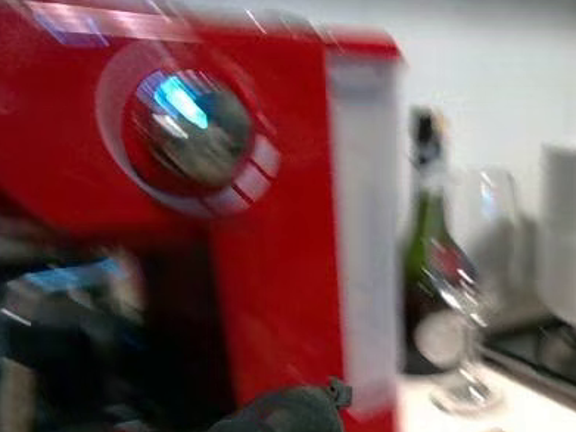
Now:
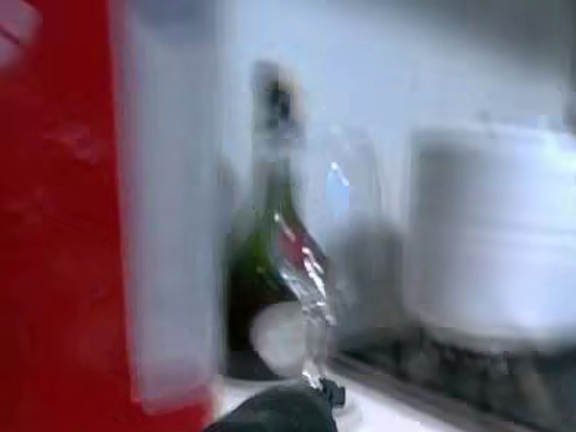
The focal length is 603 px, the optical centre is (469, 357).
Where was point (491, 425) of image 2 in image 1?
out of view
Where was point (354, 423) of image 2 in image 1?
[503, 416]
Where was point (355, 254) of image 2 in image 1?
[498, 248]
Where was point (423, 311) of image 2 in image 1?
[559, 309]
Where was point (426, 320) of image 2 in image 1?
[562, 317]
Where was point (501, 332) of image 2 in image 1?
out of view
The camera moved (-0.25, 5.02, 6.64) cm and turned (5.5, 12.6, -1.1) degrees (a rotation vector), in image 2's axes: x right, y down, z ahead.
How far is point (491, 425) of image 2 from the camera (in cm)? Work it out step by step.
Same point in image 1: out of view, so can't triangulate
Estimated depth ≈ 42.5 cm
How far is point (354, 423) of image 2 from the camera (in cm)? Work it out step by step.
Same point in image 1: (503, 416)
Lens distortion: small
With the camera's turn undone = (503, 416) rotated by (-5.5, -12.6, 1.1) degrees = (367, 476)
Disparity in y = 476 − 423 = 53 px
Pixels from centre = 476 − 357 = 119 px
Depth = (focal length × move down − pixels from centre × move ahead) ÷ disparity = (603 × 5.02 − 119 × 6.64) ÷ 53 = (3027.06 − 790.16) ÷ 53 = 2236.9 ÷ 53 = 42.2 cm
